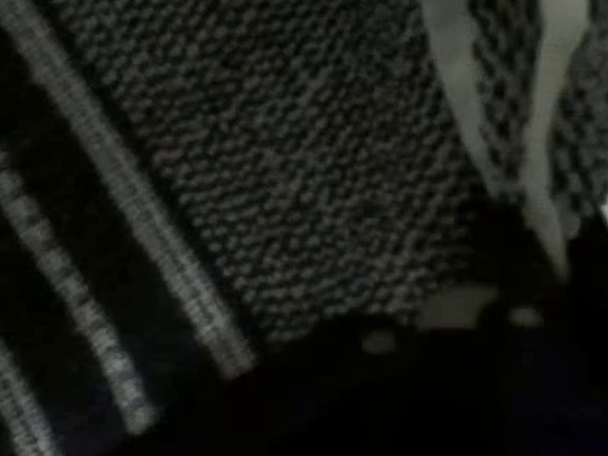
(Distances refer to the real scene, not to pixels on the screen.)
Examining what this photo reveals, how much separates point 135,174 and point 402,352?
102 mm

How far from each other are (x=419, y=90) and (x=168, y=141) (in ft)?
0.184

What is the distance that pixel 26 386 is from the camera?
0.219 metres

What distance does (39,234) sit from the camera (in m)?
0.215

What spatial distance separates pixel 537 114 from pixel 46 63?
0.103 metres

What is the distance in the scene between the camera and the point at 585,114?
15.5 centimetres

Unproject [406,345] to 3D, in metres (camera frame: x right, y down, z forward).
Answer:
(0.012, 0.013, 0.121)

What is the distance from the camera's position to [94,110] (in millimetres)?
209

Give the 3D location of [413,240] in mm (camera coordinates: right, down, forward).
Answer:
(19, 2, 175)

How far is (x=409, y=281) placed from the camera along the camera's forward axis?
0.175 meters

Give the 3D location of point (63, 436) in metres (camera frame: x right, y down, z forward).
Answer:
(-0.048, 0.042, 0.218)

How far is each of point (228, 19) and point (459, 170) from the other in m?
0.059

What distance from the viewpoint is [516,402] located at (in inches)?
4.08

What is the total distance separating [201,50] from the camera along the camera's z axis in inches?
7.93

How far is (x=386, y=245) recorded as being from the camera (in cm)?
17.9

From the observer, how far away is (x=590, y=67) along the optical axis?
0.504 feet
